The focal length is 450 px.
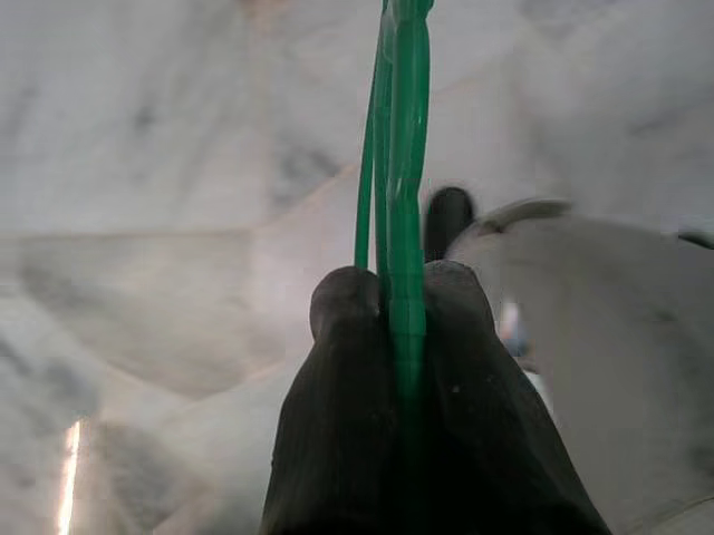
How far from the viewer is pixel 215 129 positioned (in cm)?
58.7

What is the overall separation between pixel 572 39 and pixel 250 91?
41.5 cm

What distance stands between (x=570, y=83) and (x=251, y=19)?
41.4 cm

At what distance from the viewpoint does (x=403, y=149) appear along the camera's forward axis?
0.07m

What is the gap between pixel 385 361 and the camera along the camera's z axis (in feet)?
0.21

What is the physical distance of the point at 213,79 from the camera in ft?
1.89

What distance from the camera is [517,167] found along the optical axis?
0.58 m

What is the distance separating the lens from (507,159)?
579 mm

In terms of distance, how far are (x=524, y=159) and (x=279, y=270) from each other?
1.180 ft

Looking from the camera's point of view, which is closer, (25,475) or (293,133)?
(293,133)

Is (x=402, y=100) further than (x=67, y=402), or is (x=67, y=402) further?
(x=67, y=402)

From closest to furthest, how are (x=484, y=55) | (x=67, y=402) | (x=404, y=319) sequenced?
(x=404, y=319) → (x=484, y=55) → (x=67, y=402)

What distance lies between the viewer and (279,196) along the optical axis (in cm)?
59.7

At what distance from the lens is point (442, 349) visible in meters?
0.07

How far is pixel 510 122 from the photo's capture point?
0.57 metres

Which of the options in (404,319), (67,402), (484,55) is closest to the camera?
(404,319)

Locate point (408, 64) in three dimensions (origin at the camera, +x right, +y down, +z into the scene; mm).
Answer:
(9, -34, 72)

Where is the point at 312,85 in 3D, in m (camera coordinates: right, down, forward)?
(-0.054, -0.244, 0.576)

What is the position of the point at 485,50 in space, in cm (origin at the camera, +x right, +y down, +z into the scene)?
(16.7, -28.2, 55.7)

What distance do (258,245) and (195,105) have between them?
0.20 meters

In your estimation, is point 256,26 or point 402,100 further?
point 256,26

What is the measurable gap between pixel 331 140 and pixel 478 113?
0.19 metres
